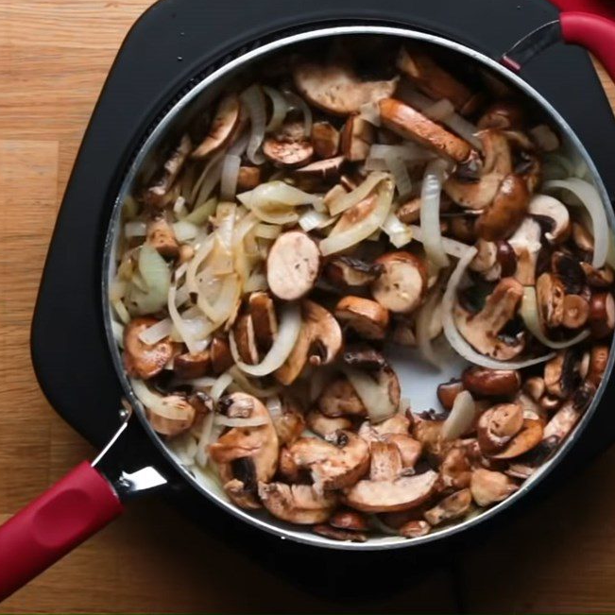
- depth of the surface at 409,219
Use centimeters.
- 81.6 cm.
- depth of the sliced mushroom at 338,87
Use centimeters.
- 79.4 cm.
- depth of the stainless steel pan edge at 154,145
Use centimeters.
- 75.0 cm.
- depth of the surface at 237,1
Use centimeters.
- 82.0 cm.
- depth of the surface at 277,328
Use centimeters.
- 80.7 cm.
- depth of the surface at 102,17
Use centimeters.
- 87.1 cm.
